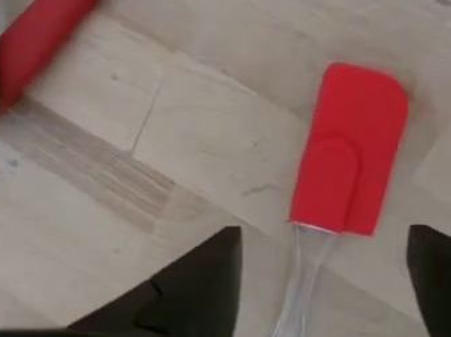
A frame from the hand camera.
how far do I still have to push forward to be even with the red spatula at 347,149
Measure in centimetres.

4.9

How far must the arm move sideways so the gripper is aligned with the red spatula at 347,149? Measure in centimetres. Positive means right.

1.2

